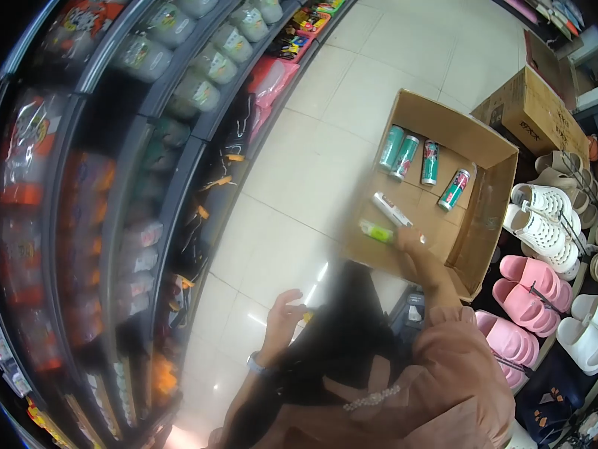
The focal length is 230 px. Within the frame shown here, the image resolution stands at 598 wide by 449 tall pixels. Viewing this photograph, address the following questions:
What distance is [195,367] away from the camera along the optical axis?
4.914ft

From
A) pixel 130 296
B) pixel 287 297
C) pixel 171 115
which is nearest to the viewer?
pixel 287 297

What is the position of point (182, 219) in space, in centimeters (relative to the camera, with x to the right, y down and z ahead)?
(-63.6, -3.3, 114.9)

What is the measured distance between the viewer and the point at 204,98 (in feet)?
2.605

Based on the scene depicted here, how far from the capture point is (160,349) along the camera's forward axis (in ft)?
4.001

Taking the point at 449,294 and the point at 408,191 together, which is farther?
the point at 408,191

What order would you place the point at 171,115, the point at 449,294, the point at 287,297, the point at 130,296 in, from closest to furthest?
1. the point at 449,294
2. the point at 287,297
3. the point at 171,115
4. the point at 130,296

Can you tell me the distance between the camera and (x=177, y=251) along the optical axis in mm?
1206

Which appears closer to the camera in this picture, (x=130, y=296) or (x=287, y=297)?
(x=287, y=297)

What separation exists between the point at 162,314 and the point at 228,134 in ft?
3.765

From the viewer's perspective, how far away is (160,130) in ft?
2.460

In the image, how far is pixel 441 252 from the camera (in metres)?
0.758

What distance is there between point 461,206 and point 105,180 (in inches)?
51.72

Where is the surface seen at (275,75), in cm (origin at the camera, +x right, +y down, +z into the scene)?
(-13.7, -81.9, 107.4)

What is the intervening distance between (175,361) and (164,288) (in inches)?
30.37

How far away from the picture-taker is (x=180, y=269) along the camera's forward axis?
4.089 ft

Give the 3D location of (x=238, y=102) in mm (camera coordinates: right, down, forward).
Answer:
(-324, -649, 1070)

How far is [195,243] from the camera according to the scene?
127.8 centimetres

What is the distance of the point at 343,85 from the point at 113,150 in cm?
130.2

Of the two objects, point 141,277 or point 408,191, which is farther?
point 141,277

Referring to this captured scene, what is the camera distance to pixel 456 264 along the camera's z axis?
65.1 cm

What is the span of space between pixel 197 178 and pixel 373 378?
1.178 meters

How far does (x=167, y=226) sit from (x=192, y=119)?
50.4cm
